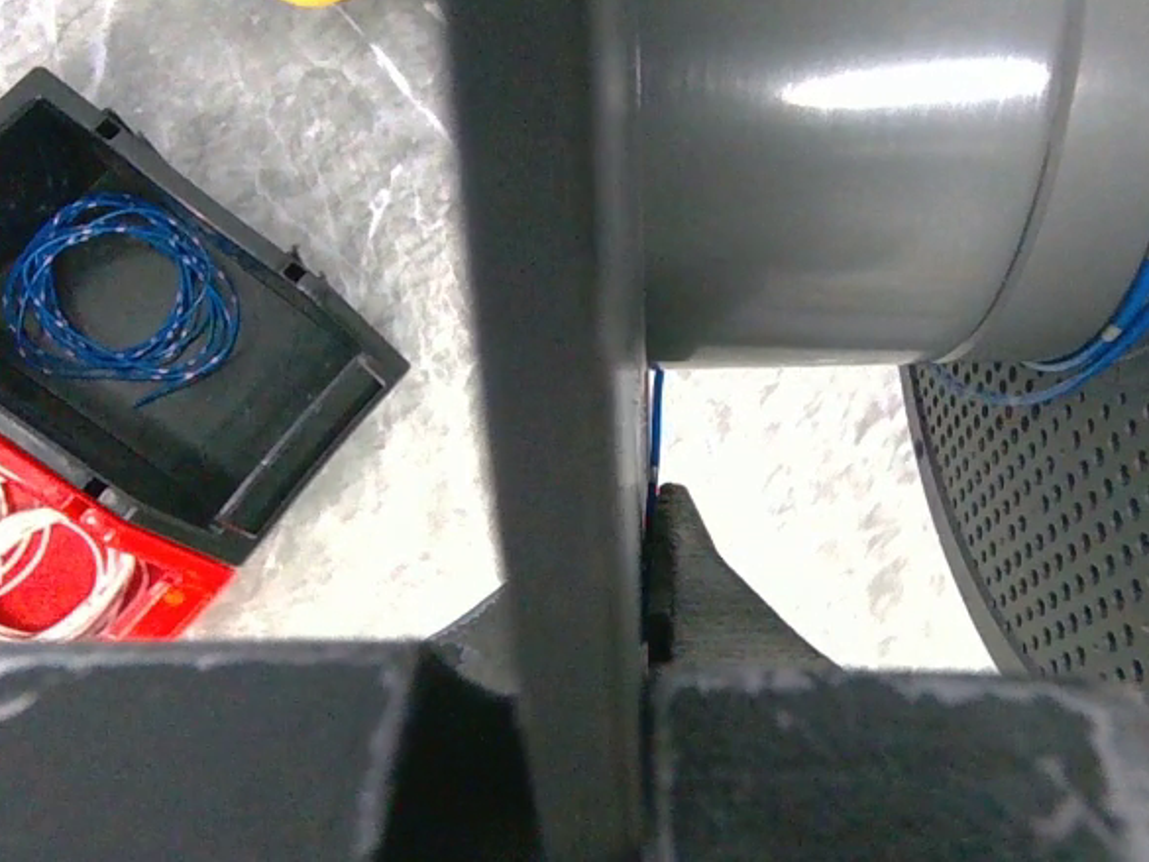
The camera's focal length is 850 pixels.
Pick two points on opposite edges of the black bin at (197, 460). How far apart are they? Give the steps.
Real span ≈ 11.9 cm
Edge pixels: (16, 443), (210, 198)
Span in the image = √((210 − 16)² + (443 − 198)²) = 313 px
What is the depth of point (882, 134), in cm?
10.1
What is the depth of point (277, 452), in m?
0.377
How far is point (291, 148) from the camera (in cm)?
42.9
